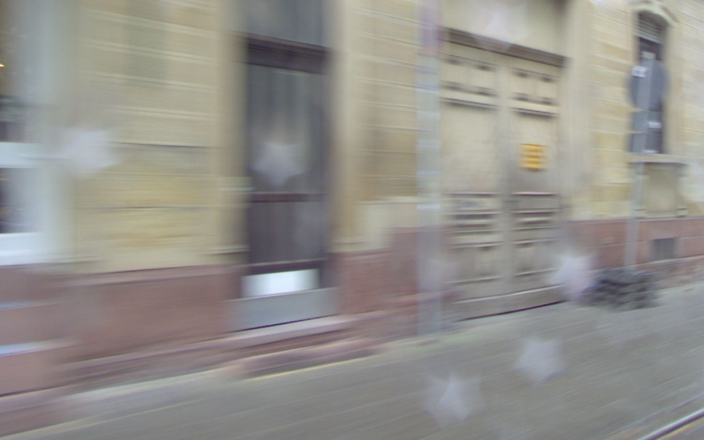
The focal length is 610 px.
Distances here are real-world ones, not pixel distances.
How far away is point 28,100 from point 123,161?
0.90 metres

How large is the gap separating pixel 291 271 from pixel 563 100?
4222 millimetres

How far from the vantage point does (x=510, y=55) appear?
22.3 ft

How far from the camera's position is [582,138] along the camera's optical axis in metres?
7.24

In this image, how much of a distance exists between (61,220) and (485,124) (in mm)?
4250

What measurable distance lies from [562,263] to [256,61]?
4442 mm

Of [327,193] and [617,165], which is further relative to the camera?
[617,165]

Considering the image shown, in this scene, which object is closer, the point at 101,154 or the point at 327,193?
the point at 101,154

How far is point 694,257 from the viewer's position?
864 cm

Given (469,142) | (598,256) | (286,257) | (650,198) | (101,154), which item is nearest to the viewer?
(101,154)

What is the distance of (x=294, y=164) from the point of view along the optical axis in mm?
6210

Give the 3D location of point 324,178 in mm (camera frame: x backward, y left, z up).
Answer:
(-5429, 232, 353)

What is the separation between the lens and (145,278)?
4.34 metres

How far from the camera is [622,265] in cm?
741

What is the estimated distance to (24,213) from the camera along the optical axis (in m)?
4.56

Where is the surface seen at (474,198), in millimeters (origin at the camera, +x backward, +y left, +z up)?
(-6457, -1319, 223)

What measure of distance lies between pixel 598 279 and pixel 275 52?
467 centimetres

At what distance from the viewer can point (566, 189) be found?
7.37 m

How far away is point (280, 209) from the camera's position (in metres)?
5.19

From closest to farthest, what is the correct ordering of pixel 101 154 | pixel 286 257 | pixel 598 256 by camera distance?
1. pixel 101 154
2. pixel 286 257
3. pixel 598 256

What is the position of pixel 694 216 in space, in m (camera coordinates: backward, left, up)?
(-8.68, -5.18, 0.03)

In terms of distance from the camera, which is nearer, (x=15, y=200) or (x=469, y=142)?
(x=15, y=200)

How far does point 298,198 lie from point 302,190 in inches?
3.0
